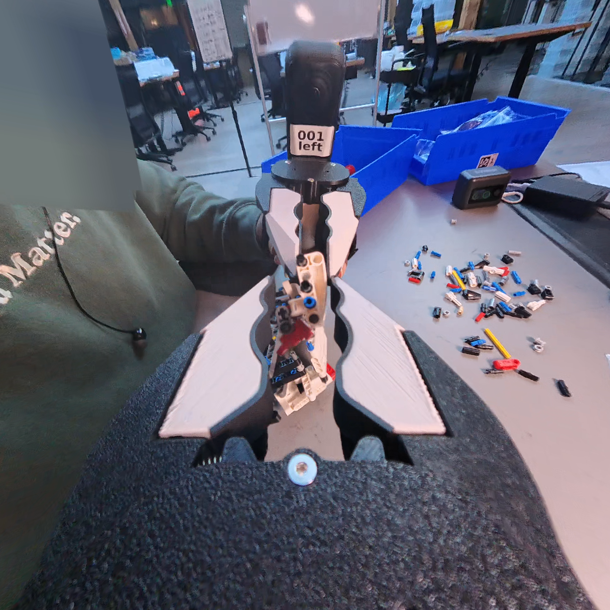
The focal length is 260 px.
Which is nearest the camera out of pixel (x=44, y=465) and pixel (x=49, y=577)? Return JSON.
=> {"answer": "pixel (x=49, y=577)"}
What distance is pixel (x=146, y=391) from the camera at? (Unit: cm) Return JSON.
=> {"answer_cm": 7.2}
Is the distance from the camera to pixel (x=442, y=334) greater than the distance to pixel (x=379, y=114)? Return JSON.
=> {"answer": false}
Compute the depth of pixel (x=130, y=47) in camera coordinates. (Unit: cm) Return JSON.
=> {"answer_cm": 451.2}
